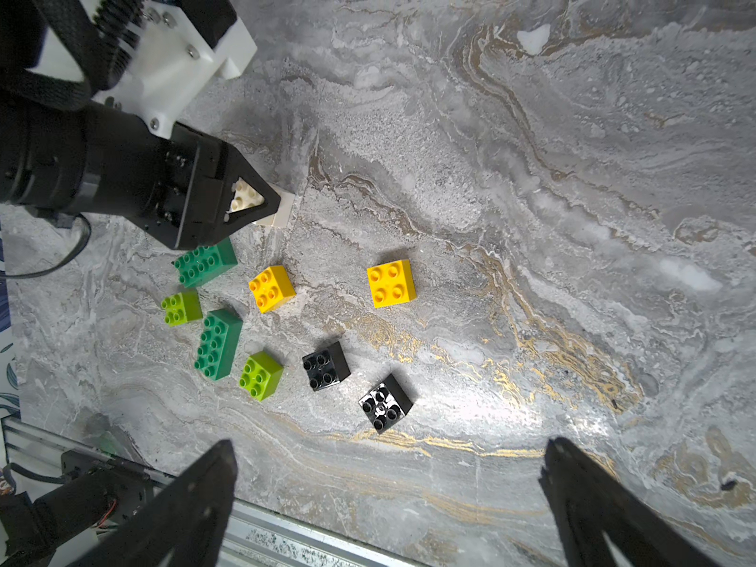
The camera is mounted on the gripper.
From the camera, how far is the dark-green rectangular plastic brick @ (203, 262) (cm)? Round it.
33 cm.
Left or right of the gripper: the dark-green rectangular plastic brick @ (203, 262)?
Left.
